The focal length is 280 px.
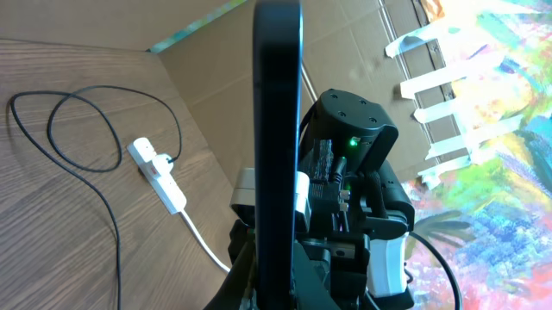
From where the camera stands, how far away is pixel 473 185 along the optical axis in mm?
1050

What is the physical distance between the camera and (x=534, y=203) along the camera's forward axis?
104.4cm

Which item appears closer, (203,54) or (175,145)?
(175,145)

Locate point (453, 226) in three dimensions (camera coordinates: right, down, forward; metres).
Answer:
(0.702, 0.281, 1.106)

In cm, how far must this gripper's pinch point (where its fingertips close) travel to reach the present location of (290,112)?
5.7

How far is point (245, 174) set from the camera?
16.4 centimetres

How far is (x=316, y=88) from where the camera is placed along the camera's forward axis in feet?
3.236

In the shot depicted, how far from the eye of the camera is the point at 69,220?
47.0 centimetres

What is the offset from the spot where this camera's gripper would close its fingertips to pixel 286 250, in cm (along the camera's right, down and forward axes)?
(0.3, -1.0, -2.6)

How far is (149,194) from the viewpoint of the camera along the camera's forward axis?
67.2 cm

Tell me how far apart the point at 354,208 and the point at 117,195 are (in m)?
0.516

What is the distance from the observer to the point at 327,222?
0.208m

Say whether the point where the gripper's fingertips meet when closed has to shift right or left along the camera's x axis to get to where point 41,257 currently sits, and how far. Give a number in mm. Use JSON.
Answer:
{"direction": "left", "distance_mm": 348}

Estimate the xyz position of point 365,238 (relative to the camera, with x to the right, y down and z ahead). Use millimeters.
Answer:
(63, 60, 200)

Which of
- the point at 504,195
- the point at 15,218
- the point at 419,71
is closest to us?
the point at 15,218

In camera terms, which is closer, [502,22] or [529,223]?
[502,22]

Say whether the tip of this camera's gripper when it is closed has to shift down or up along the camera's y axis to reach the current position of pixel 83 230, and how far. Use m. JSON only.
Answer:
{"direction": "down", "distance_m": 0.097}

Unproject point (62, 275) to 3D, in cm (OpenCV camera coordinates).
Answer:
(-33.0, 18.6, 42.6)

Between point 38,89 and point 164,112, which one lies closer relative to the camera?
point 38,89

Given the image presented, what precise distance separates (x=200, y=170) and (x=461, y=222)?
3.351 ft

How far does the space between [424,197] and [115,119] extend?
3.530 ft

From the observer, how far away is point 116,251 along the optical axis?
527 millimetres

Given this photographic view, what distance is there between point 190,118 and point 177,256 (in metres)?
0.527

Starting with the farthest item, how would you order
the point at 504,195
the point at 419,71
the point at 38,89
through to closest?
the point at 504,195 > the point at 419,71 > the point at 38,89

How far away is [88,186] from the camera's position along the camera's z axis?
527mm

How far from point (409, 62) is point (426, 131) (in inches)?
9.94

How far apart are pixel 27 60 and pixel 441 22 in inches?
42.97
